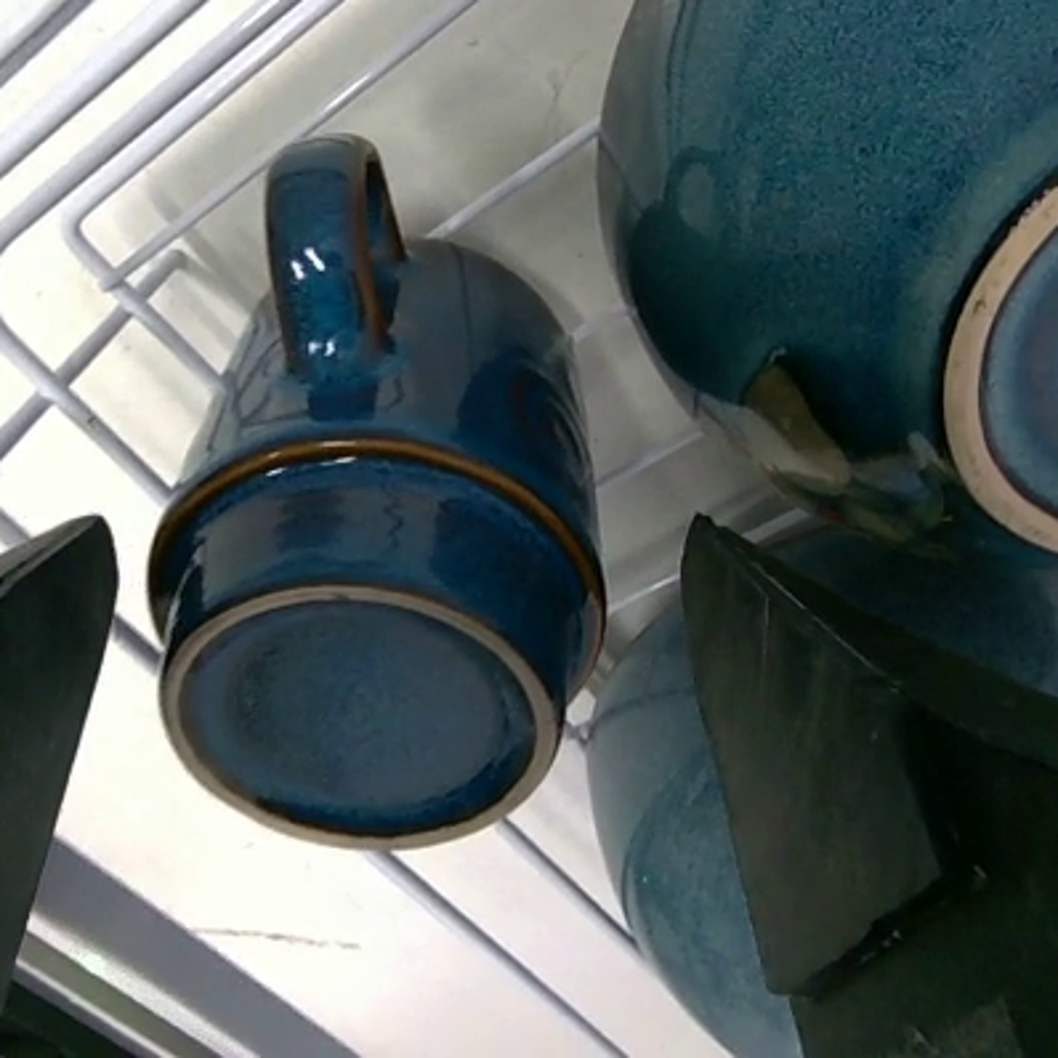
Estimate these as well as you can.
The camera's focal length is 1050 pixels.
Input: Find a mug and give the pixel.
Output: <357, 700>
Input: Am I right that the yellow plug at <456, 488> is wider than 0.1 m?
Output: no yellow plug visible
